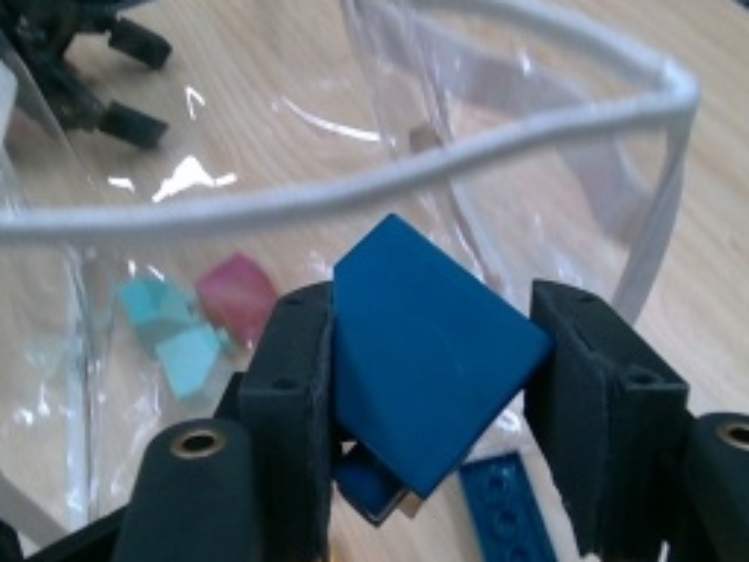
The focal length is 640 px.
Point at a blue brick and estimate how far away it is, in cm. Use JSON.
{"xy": [513, 542], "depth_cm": 28.4}
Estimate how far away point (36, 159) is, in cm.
43.1
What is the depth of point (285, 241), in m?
0.388
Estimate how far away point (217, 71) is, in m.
0.474
